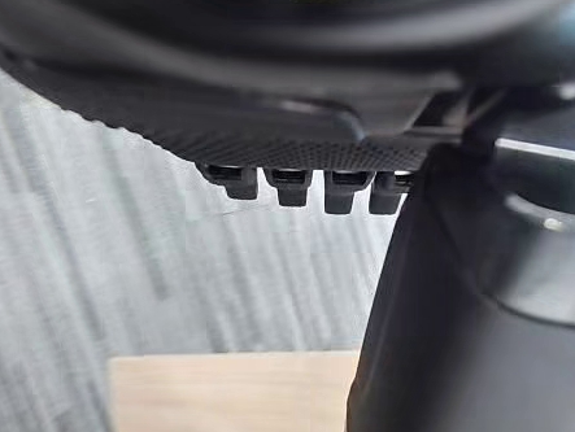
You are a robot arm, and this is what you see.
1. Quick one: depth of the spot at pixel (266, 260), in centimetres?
90.6 cm.
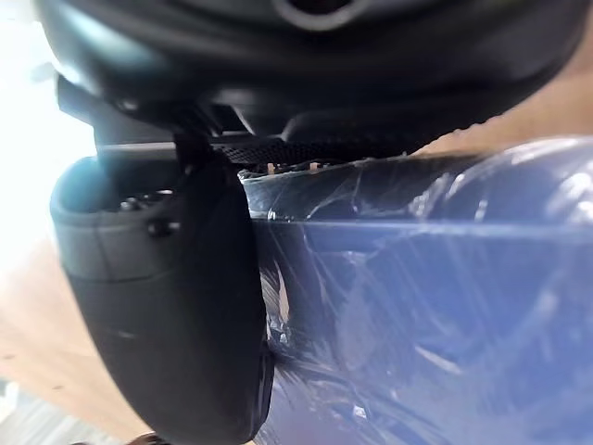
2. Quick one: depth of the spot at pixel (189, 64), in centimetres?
3.6 cm.
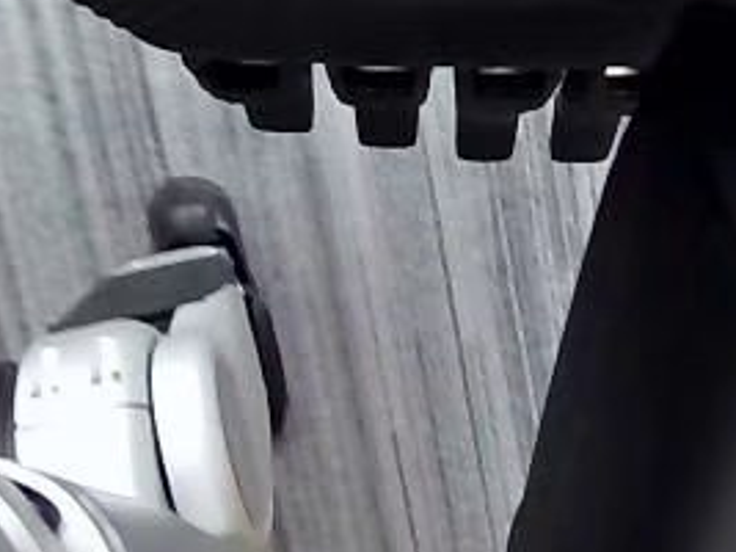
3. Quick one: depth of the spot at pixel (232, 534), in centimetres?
24.3 cm.
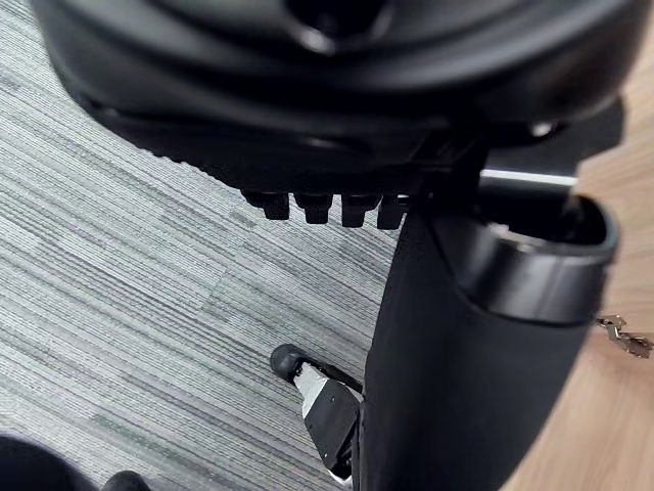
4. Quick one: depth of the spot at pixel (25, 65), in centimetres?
52.7 cm.
